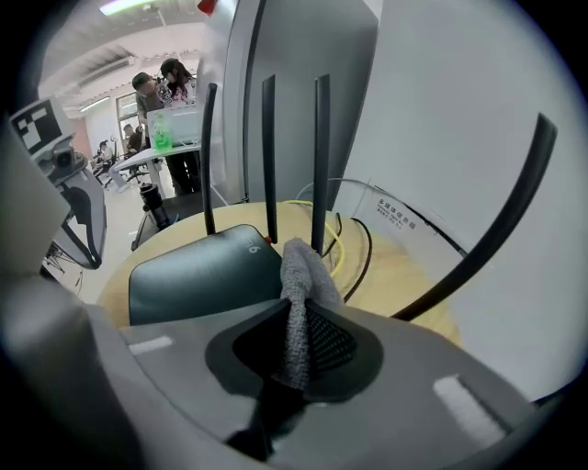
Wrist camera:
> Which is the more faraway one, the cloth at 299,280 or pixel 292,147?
Pixel 292,147.
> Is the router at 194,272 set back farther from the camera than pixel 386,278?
No.
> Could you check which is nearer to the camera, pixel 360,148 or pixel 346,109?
Pixel 360,148.
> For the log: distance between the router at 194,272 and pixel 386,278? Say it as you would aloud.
Twenty-seven centimetres.
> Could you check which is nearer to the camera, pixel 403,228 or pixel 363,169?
Pixel 403,228.
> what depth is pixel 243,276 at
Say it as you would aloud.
Thirteen centimetres.
